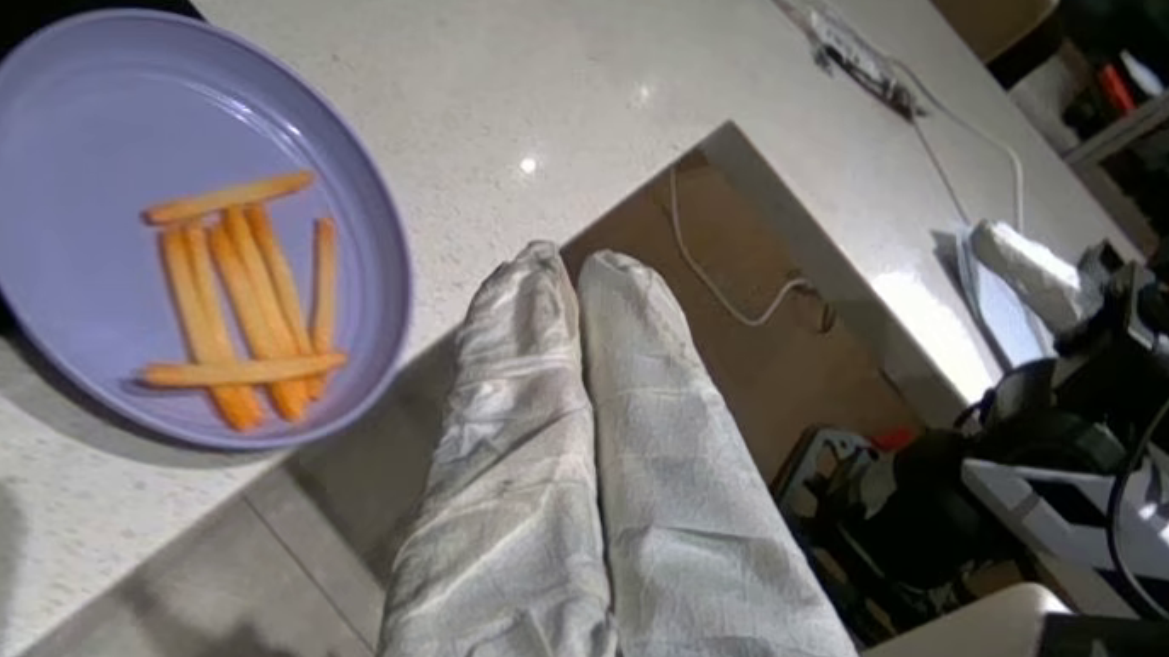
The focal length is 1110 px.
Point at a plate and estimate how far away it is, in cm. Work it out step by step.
Location: (89, 152)
Edges: (24, 43), (349, 423)
Size in pixels = sqrt((349 - 24)^2 + (423 - 43)^2) = 500 px
Actual size: about 19.2 cm
Depth = focal length * actual size / size in pixels = 1110 * 19.2 / 500 = 42.6 cm
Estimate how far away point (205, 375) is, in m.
0.426
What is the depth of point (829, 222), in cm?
86.3
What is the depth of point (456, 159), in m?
0.617
